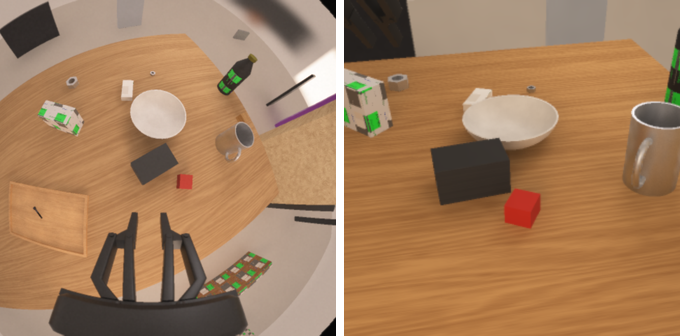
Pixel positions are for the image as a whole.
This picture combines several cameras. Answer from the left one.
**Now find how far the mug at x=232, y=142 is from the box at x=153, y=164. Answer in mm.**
223 mm

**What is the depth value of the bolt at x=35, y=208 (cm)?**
28.8 cm

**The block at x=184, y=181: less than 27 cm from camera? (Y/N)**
N

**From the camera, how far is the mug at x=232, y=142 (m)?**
0.380 m

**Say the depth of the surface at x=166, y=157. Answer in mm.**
353 mm

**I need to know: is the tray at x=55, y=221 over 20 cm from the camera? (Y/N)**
Y

